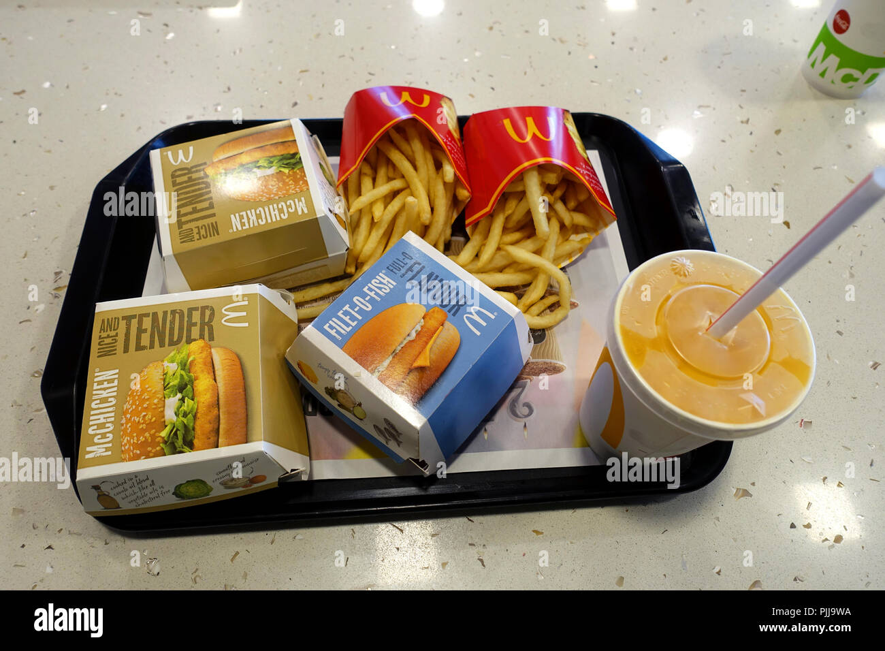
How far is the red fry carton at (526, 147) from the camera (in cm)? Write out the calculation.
Endpoints: (465, 214), (615, 214)
True size ≈ 9.9 cm
Size in pixels = 615 − 465 = 150 px
Focal length ≈ 660 px
Depth = focal length × true size / size in pixels = 660 × 9.9 / 150 = 43.6 cm
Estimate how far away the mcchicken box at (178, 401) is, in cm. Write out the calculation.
Endpoints: (82, 414), (304, 415)
True size ≈ 12.0 cm
Size in pixels = √((304 − 82)² + (415 − 414)²) = 222 px
Depth = focal length × true size / size in pixels = 660 × 12.0 / 222 = 35.7 cm
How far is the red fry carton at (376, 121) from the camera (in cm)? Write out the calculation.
Endpoints: (340, 144), (462, 143)
True size ≈ 8.2 cm
Size in pixels = √((462 − 340)² + (144 − 143)²) = 122 px
Depth = focal length × true size / size in pixels = 660 × 8.2 / 122 = 44.4 cm
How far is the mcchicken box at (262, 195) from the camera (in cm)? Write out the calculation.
Endpoints: (155, 209), (345, 209)
True size ≈ 12.1 cm
Size in pixels = 345 − 155 = 190 px
Depth = focal length × true size / size in pixels = 660 × 12.1 / 190 = 42.0 cm
